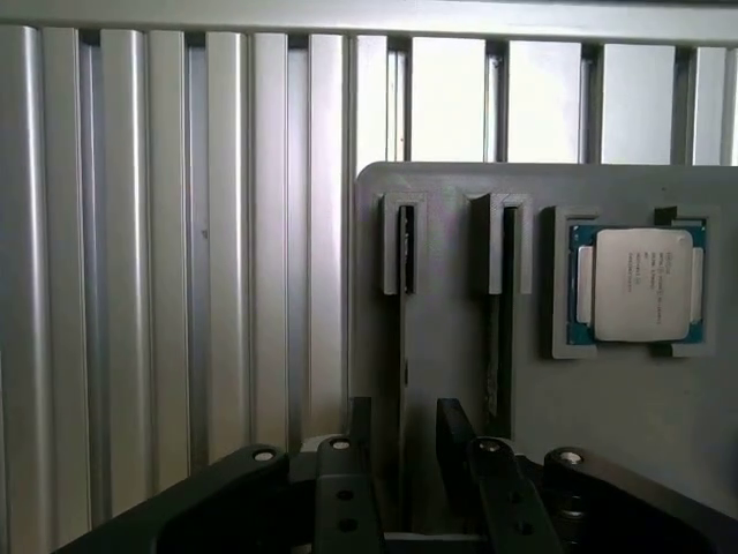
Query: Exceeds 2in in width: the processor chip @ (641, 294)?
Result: nope
